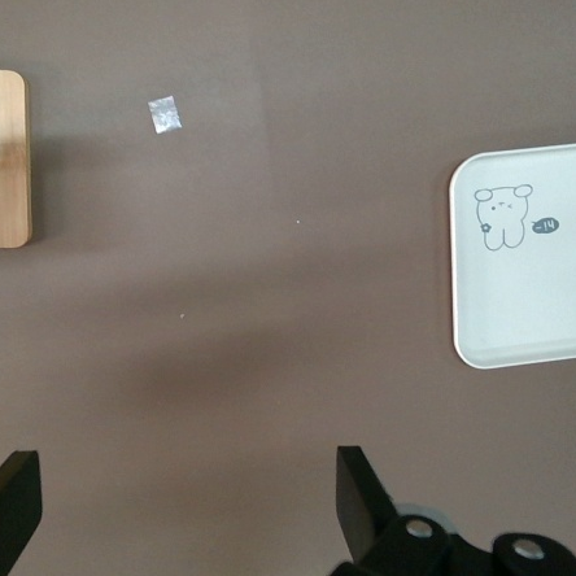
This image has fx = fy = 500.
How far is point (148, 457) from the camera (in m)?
0.523
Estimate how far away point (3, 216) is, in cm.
46.7
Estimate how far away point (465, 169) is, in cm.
48.8
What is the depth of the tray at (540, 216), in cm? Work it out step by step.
Physical span ≈ 21.8 cm
Edges: (541, 148), (547, 359)
Apparent span = √((547 - 541)² + (359 - 148)²) = 211 px
Depth = focal length · physical span / apparent span = 500 · 21.8 / 211 = 51.7 cm
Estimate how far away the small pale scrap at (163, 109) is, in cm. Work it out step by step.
Physical span ≈ 3.0 cm
Edges: (160, 98), (169, 129)
Apparent span = √((169 - 160)² + (129 - 98)²) = 32 px
Depth = focal length · physical span / apparent span = 500 · 3.0 / 32 = 46.9 cm
